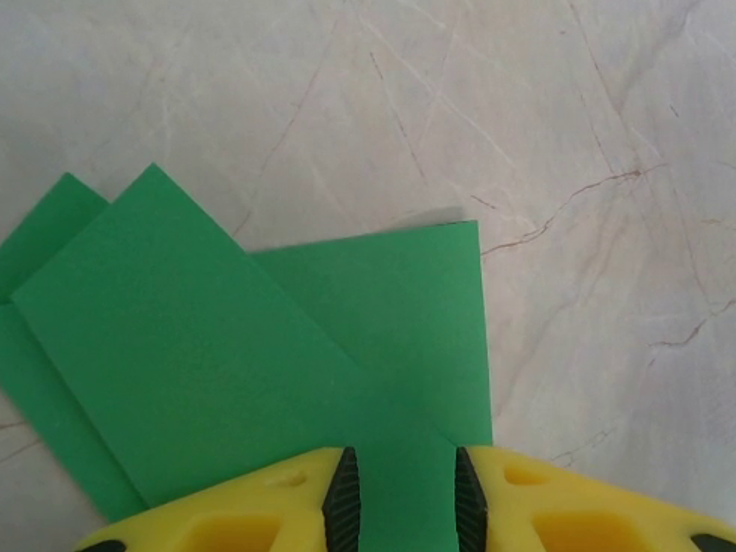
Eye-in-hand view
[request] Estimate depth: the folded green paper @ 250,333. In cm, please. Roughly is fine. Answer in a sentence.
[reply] Measured from the camera, the folded green paper @ 250,333 is 8 cm away.
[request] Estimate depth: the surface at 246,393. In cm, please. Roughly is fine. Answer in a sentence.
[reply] Measured from the camera, the surface at 246,393 is 9 cm away.
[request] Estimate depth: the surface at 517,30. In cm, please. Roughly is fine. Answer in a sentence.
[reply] Measured from the camera, the surface at 517,30 is 11 cm away.
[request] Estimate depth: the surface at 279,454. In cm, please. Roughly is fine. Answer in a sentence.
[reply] Measured from the camera, the surface at 279,454 is 9 cm away.
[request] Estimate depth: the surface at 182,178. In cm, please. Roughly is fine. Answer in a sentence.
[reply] Measured from the camera, the surface at 182,178 is 8 cm away.
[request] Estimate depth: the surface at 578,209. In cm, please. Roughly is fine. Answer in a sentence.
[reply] Measured from the camera, the surface at 578,209 is 13 cm away.
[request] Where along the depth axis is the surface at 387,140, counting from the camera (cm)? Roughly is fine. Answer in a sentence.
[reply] The estimated depth of the surface at 387,140 from the camera is 10 cm.
